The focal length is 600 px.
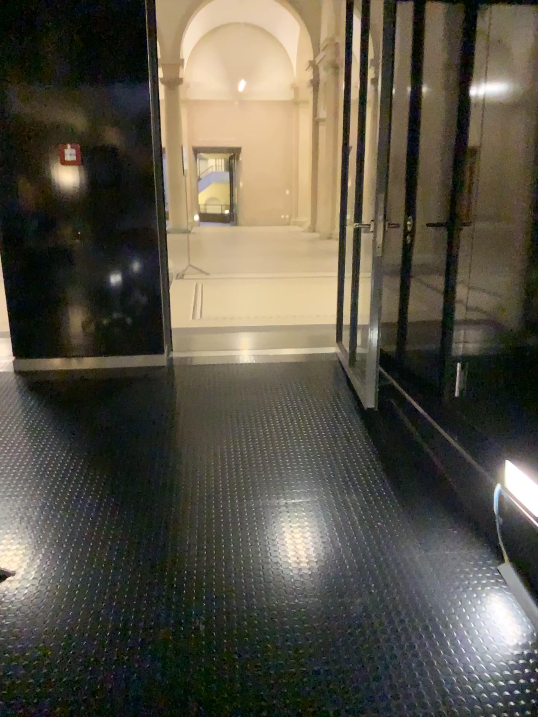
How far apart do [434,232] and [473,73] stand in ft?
3.12

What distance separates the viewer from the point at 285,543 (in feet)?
7.87

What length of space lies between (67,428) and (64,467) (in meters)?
0.47

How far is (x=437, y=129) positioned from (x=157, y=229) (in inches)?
76.1

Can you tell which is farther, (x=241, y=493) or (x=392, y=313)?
(x=392, y=313)

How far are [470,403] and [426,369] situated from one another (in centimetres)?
37

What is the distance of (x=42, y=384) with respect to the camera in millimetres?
4070

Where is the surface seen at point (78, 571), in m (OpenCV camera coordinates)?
(-0.70, 0.82, 2.23)

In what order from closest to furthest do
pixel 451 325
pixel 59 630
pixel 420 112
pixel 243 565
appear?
pixel 59 630, pixel 243 565, pixel 451 325, pixel 420 112

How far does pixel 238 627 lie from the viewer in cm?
198

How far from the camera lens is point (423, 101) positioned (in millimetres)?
3529

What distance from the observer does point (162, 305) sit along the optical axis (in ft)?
14.1

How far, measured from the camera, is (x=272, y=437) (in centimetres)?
328

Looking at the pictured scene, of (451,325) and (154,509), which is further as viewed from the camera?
(451,325)

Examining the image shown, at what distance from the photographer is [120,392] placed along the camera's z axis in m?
3.94

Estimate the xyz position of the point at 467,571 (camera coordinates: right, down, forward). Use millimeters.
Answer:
(747, 824, 2236)

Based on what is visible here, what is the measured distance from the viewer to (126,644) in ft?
6.28

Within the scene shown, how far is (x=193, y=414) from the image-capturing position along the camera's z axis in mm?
3543

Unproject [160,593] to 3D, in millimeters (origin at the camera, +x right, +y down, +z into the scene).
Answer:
(-383, 861, 2121)

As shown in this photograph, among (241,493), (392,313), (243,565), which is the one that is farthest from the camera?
(392,313)

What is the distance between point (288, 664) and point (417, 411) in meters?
1.77

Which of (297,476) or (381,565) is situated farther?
(297,476)

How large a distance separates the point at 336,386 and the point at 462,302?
40.4 inches
